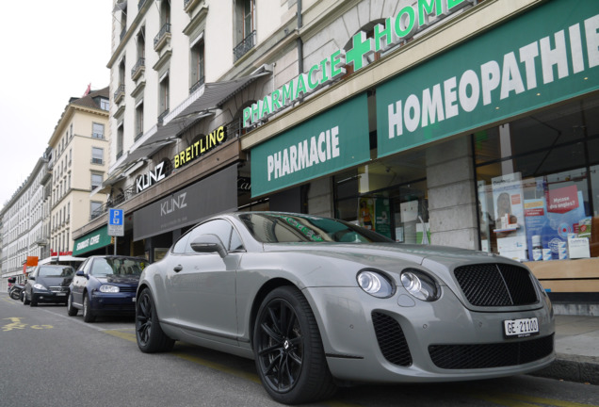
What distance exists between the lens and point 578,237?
23.8 feet

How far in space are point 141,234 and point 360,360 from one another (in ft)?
59.9

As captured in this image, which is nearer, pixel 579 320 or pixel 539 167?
pixel 579 320

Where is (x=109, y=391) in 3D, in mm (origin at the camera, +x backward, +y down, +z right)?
(-3736, 1407, -1421)

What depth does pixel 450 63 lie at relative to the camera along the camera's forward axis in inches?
279

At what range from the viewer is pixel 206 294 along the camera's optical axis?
4.38m

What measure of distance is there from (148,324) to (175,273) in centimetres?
92

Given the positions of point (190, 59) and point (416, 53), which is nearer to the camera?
point (416, 53)

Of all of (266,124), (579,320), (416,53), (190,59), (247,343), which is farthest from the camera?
(190,59)

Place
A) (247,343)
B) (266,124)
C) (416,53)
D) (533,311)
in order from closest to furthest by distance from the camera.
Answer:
(533,311), (247,343), (416,53), (266,124)

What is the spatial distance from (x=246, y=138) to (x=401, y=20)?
4783 millimetres

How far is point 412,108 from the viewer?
7.59 metres

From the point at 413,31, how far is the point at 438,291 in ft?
22.7

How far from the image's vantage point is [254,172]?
11906 mm

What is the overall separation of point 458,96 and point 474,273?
438 cm

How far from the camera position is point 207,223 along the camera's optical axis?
505 cm

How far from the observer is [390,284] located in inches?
116

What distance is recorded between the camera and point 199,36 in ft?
62.0

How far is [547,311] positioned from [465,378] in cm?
91

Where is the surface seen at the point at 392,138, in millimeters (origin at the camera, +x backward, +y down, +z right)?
(-7891, -1035, 1467)

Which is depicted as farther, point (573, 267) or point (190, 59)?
point (190, 59)

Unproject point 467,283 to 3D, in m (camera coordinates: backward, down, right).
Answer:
(-3.00, 0.48, 1.01)

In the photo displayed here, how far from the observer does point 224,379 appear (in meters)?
4.05
